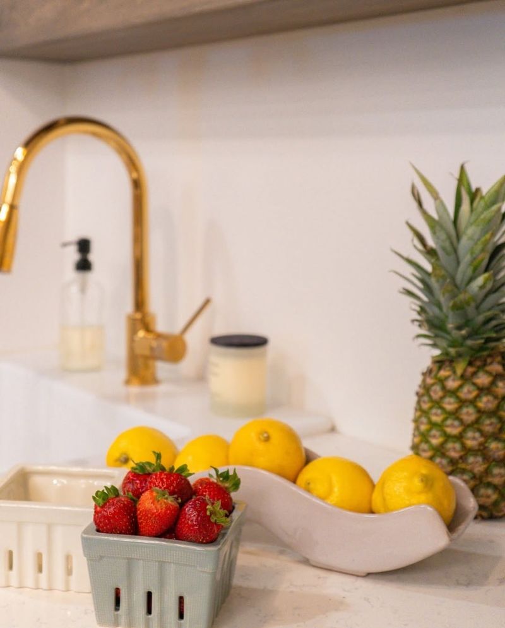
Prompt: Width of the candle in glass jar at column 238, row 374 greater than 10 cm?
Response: no

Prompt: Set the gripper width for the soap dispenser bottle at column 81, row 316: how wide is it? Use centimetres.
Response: Looks like 5.7 cm.

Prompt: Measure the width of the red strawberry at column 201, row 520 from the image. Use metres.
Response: Probably around 0.040 m.

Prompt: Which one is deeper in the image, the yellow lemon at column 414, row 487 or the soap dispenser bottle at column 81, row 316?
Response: The farther one is the soap dispenser bottle.

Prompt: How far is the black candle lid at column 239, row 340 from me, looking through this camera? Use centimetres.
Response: The depth is 168.7 cm.

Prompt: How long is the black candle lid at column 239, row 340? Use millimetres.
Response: Roughly 71 mm.

